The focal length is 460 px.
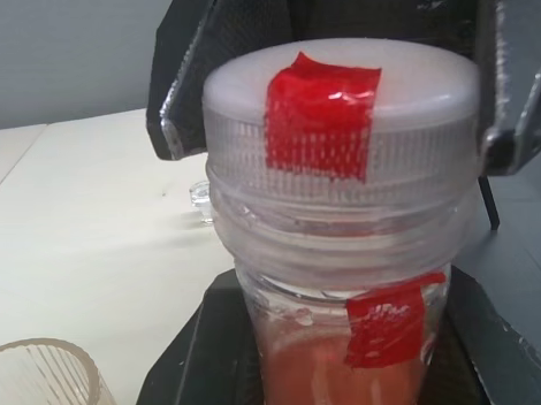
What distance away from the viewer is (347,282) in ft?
0.180

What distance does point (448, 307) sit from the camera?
0.064 metres

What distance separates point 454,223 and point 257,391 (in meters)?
0.037

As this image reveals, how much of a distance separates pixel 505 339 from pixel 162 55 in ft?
0.201

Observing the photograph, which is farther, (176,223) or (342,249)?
(176,223)

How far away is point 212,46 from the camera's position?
2.61 inches

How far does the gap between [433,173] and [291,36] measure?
5.9 centimetres

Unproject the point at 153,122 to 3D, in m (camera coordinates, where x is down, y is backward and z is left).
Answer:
(-0.011, -0.062, 0.015)

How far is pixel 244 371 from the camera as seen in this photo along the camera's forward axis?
60mm

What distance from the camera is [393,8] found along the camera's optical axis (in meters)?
0.096

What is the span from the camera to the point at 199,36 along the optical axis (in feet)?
0.210

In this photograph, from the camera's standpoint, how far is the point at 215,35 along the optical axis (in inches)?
2.64

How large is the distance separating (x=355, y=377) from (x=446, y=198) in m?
0.027

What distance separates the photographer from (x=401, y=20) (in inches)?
3.82

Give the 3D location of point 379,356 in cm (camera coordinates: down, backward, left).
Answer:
(2.0, -5.9, -1.4)

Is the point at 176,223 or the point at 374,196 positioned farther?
the point at 176,223

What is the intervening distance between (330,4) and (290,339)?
0.073 metres

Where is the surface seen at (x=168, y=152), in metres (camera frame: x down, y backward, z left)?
(-0.007, -0.063, 0.014)

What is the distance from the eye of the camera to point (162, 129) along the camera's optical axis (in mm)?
62

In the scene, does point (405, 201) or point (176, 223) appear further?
point (176, 223)
